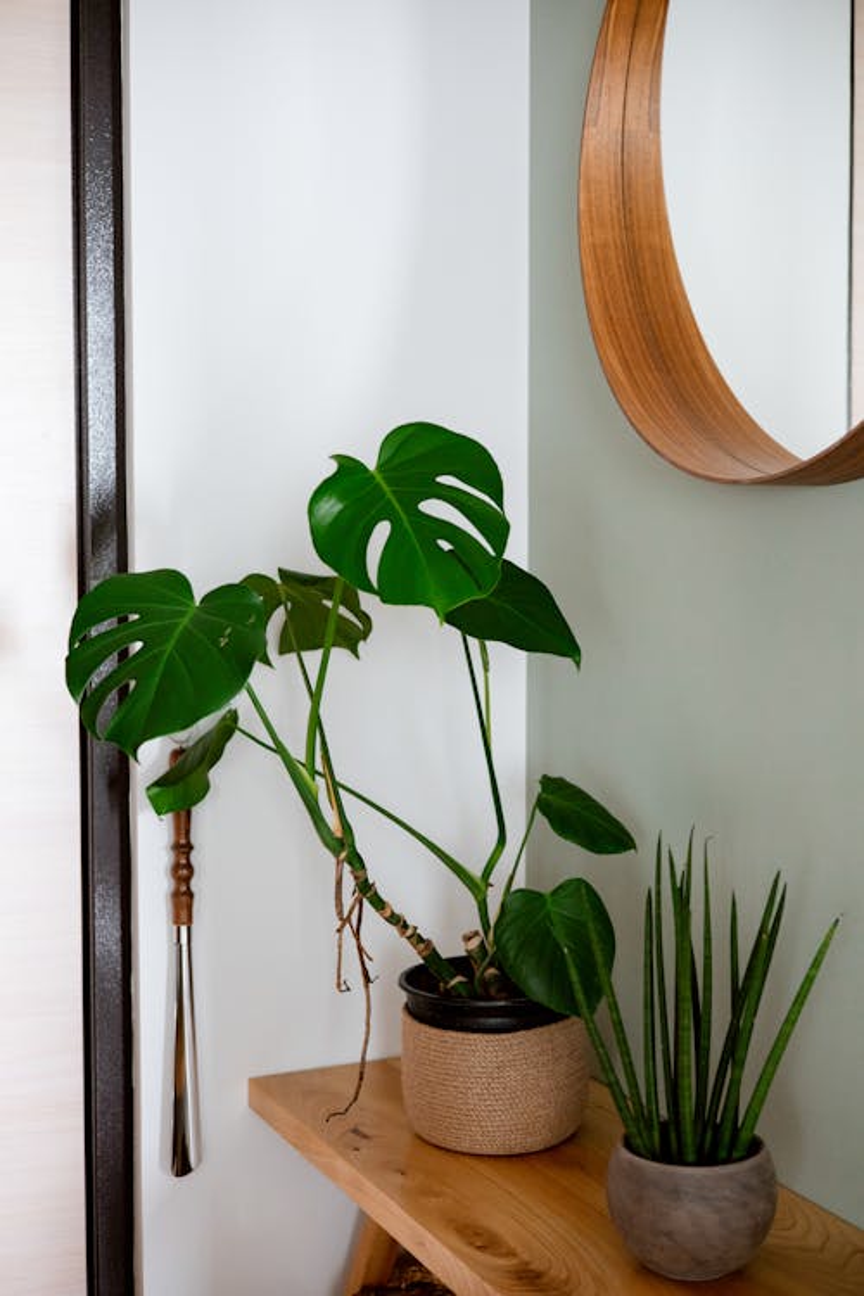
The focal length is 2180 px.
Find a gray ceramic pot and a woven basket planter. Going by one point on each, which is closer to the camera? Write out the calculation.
Gray ceramic pot: at (692, 1212), depth ~ 179.5 cm
Woven basket planter: at (489, 1072), depth ~ 209.1 cm
Depths: 179.5 < 209.1
Closer: gray ceramic pot
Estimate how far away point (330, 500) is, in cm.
192.1
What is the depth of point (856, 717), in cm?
193.3
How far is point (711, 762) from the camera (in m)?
2.13
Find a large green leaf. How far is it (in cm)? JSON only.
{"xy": [413, 519], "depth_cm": 192.1}
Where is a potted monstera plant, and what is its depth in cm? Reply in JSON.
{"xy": [320, 616], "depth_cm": 225.9}
